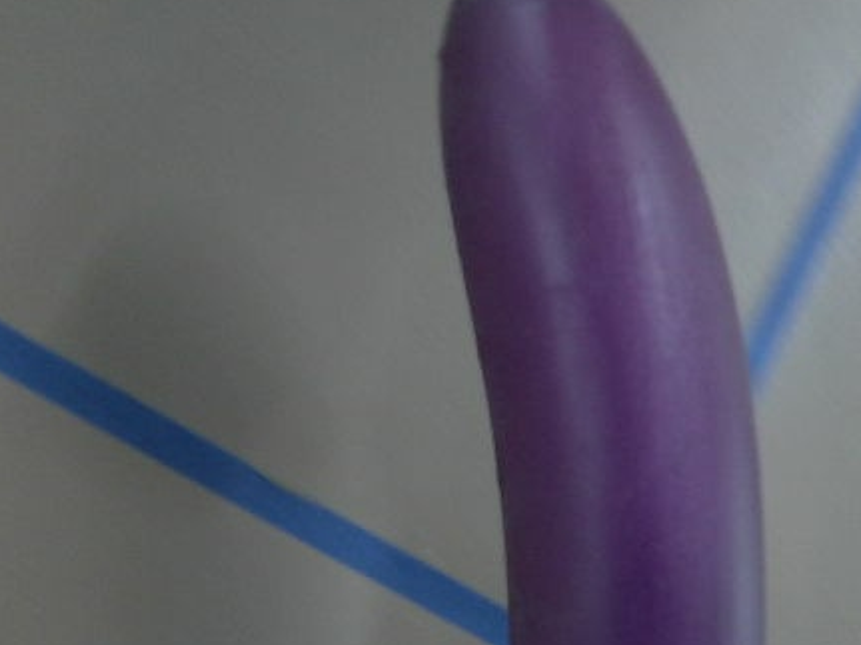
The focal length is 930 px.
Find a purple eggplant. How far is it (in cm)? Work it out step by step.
Location: (586, 230)
Edges: (495, 434), (749, 408)
Apparent size = √((749 - 495)² + (434 - 408)²) = 255 px
Actual size ≈ 3.1 cm
Distance from the camera = focal length · actual size / apparent size = 930 · 3.1 / 255 = 11.3 cm
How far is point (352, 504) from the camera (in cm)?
22.9
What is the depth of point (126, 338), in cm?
21.5
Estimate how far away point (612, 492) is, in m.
0.106
